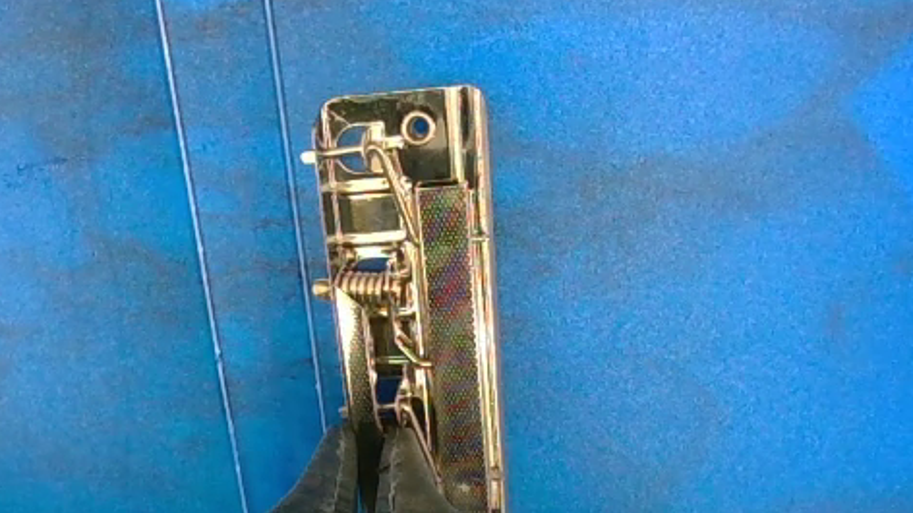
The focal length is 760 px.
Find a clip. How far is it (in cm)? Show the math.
Location: (414, 266)
Endpoints: (338, 331), (496, 320)
Apparent span = √((496 − 338)² + (331 − 320)²) = 158 px
True span ≈ 2.8 cm
Distance from the camera = focal length × true span ÷ apparent span = 760 × 2.8 ÷ 158 = 13.5 cm
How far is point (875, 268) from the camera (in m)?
0.145
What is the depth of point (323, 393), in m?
0.152
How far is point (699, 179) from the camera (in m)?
0.140
